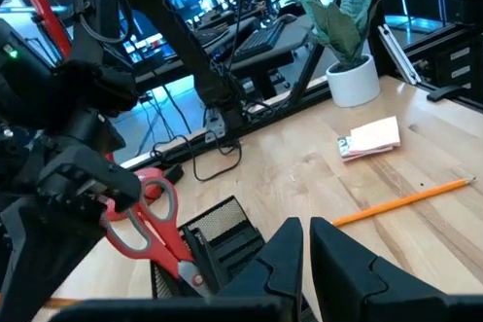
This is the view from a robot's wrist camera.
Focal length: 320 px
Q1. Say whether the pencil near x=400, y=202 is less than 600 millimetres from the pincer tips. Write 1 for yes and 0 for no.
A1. 1

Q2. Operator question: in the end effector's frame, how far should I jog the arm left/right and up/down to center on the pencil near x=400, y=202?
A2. right 138 millimetres / down 102 millimetres

